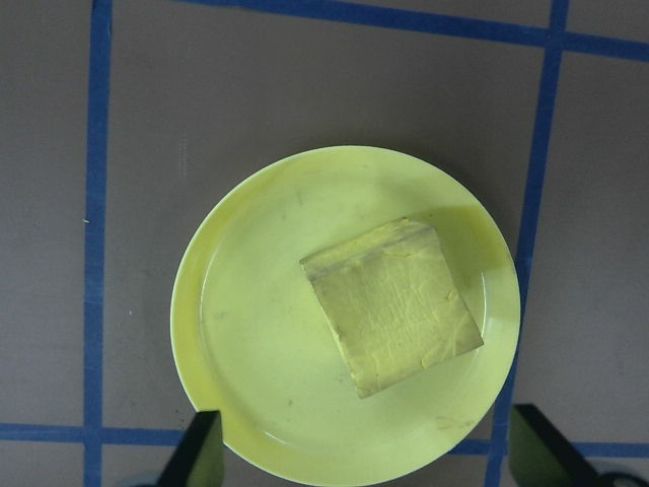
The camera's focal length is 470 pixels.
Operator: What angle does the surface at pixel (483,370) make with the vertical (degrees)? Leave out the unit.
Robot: 64
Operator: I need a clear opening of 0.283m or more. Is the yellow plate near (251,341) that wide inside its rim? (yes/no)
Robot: No.
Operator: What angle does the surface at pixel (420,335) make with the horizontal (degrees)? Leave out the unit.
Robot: 3
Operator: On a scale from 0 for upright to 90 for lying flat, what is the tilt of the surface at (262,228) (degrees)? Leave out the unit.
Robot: 84
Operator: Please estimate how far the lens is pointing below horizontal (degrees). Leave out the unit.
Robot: 80
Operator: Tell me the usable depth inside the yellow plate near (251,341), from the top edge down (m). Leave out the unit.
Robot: 0.013
